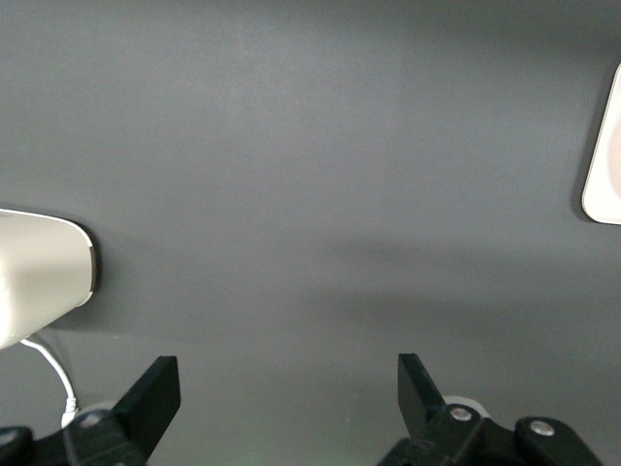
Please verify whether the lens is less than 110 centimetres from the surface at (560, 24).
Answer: Yes.
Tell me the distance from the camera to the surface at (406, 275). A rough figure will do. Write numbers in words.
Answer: Fifty-five centimetres.
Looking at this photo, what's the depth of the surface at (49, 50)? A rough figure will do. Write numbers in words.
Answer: Forty-nine centimetres.
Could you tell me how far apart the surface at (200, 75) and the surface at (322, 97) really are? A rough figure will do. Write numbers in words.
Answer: Sixteen centimetres.
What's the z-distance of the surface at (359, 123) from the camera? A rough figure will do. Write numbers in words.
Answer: Fifty centimetres.
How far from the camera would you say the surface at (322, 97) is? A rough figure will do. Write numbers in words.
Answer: Forty-nine centimetres.
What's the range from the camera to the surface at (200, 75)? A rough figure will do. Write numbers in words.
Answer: Forty-nine centimetres.
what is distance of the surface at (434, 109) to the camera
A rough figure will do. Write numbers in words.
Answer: Forty-nine centimetres.
